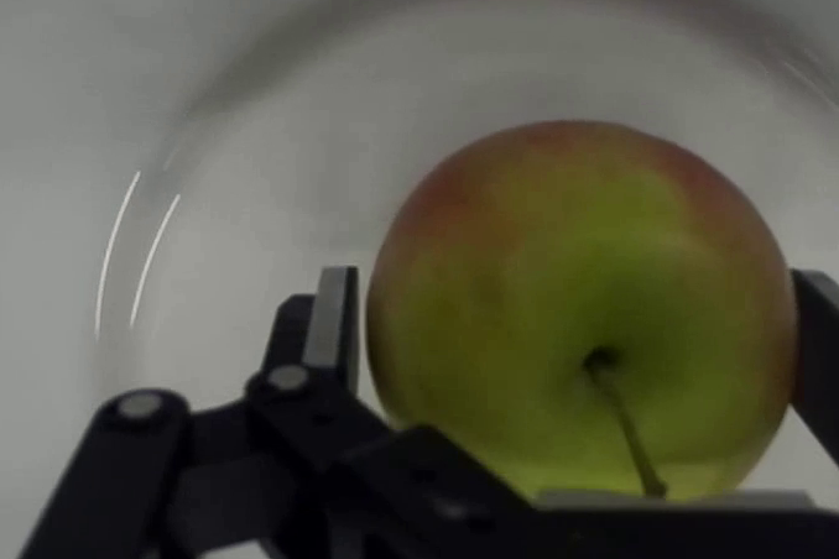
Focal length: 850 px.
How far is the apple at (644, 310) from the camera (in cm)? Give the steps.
True span ≈ 6.8 cm
Opposite edges: (368, 306), (795, 313)
Span in the image = √((795 − 368)² + (313 − 306)²) = 427 px
Distance = focal length × true span / span in the image = 850 × 6.8 / 427 = 13.5 cm
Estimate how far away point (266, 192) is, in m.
0.175
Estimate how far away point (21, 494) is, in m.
0.175
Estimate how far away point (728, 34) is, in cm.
17.0
